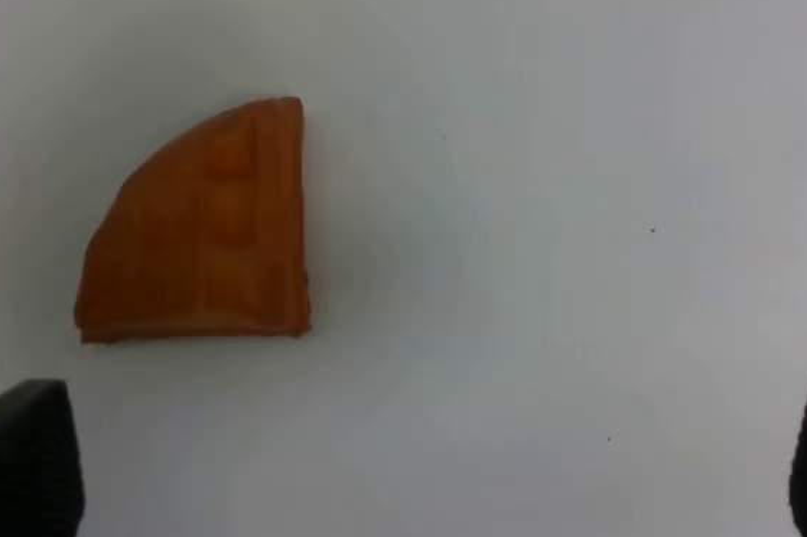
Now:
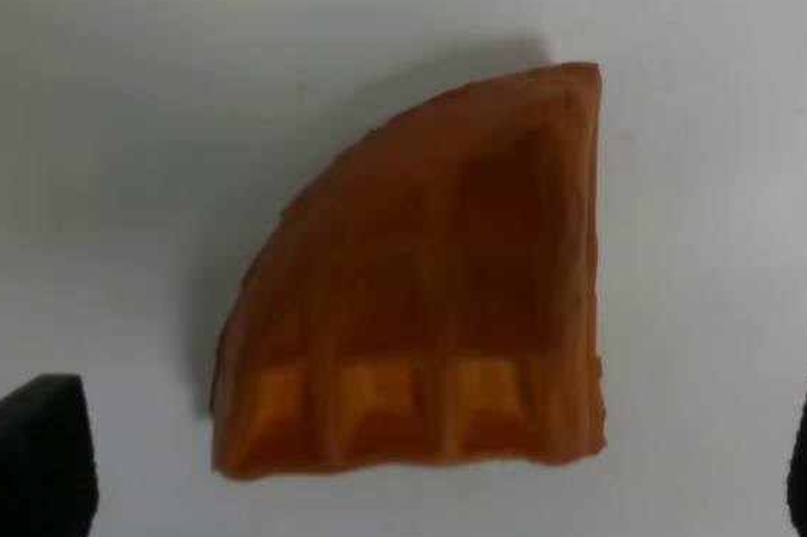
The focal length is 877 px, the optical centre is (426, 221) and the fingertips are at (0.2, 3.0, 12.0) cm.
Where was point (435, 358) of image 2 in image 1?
[195, 253]
